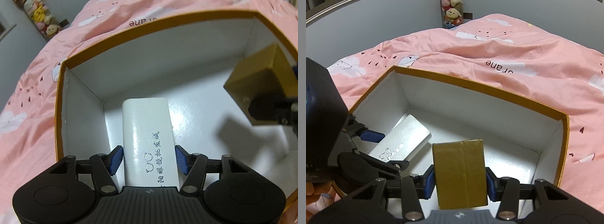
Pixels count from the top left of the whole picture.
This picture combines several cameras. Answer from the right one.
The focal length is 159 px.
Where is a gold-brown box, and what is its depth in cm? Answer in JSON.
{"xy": [461, 176], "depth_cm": 11.7}
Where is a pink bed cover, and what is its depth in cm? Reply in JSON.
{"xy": [527, 59], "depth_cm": 39.6}
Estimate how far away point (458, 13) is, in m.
1.506
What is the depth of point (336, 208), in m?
0.048
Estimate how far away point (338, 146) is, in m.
0.125
